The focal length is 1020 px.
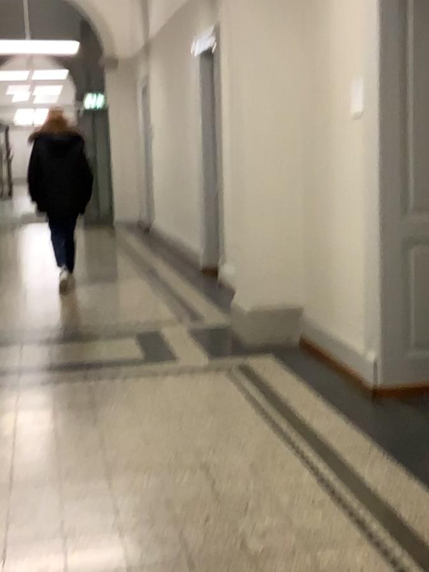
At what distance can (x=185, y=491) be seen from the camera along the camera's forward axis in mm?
3981

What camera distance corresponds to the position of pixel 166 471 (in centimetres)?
419

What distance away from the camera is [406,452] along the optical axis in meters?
4.34

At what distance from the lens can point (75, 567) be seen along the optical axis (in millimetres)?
3367
